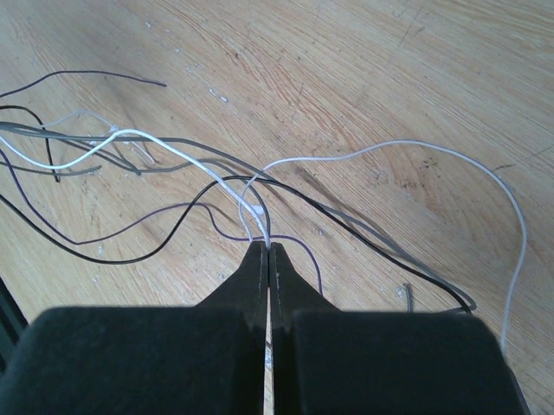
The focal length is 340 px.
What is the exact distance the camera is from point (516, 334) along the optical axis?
204 mm

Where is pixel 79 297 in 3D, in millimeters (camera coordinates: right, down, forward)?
(-194, 86, 327)

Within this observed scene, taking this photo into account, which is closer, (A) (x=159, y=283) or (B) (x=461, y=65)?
(B) (x=461, y=65)

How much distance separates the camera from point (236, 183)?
0.934 feet

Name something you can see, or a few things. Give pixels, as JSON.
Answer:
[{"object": "wires", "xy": [158, 140]}]

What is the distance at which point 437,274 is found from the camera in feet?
0.734

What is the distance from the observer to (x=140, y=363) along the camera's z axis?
30mm

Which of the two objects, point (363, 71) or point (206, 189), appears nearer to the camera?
point (363, 71)

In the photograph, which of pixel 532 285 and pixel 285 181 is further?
pixel 285 181

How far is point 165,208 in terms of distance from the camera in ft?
1.004

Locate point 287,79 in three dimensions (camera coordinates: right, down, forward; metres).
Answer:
(0.007, -0.109, 0.282)

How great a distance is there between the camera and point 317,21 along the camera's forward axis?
280 mm

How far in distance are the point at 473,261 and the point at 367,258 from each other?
0.067m

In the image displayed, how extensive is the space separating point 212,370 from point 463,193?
22.9cm

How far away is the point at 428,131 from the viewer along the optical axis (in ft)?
0.781

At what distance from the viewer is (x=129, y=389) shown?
0.029 meters

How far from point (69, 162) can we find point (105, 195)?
67 mm

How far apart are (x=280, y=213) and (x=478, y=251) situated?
140mm
